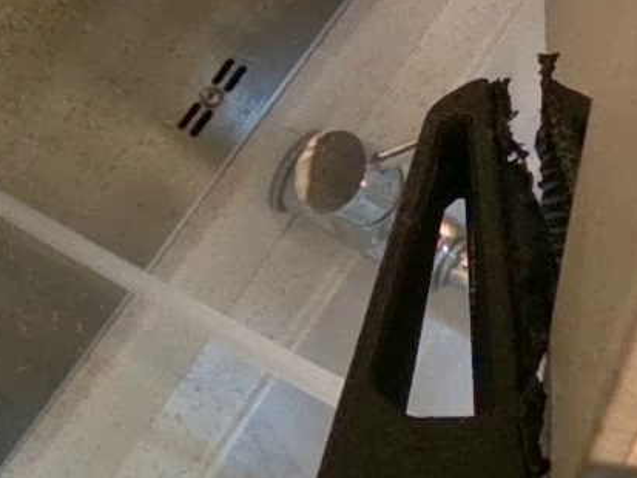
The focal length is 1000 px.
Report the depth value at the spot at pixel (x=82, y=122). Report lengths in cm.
56.9 centimeters
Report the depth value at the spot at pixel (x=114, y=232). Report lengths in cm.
54.9 centimeters
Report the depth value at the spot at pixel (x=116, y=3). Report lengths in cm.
58.6 centimeters
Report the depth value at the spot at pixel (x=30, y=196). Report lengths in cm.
56.0 centimeters
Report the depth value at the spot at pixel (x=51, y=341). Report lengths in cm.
53.5 centimeters
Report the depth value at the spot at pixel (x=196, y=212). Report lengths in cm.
54.7 centimeters
